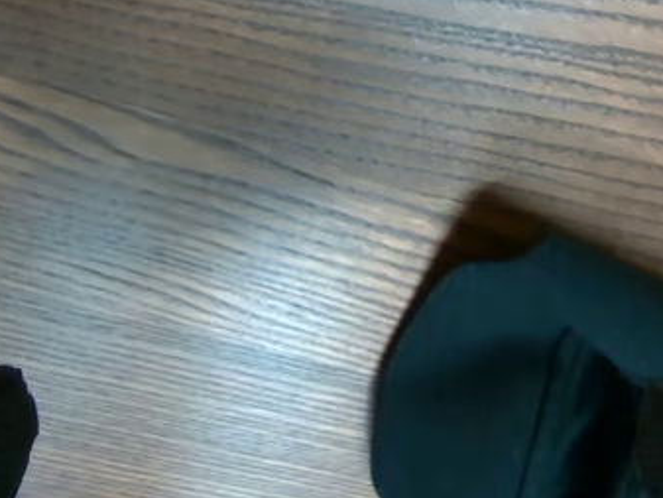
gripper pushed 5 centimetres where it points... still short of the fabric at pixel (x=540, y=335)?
yes

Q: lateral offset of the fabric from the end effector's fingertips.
6.9 centimetres to the right

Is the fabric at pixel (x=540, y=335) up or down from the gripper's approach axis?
down

